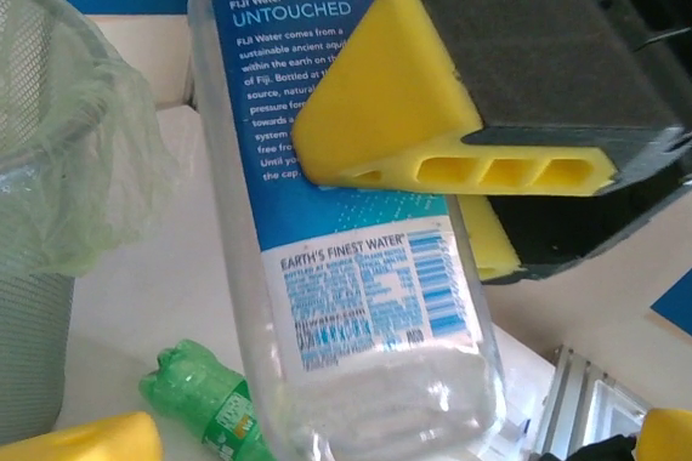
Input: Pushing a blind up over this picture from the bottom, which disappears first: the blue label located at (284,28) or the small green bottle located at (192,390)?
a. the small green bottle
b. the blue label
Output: a
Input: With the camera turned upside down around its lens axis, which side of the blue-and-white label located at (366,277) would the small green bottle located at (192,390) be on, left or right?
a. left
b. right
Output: b
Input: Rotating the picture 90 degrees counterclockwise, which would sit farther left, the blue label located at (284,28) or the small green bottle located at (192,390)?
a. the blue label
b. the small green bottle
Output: a
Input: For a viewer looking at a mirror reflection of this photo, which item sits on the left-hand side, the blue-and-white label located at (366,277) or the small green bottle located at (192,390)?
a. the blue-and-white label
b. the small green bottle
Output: a
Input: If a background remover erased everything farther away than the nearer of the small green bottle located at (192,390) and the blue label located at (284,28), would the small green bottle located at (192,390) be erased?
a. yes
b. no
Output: a
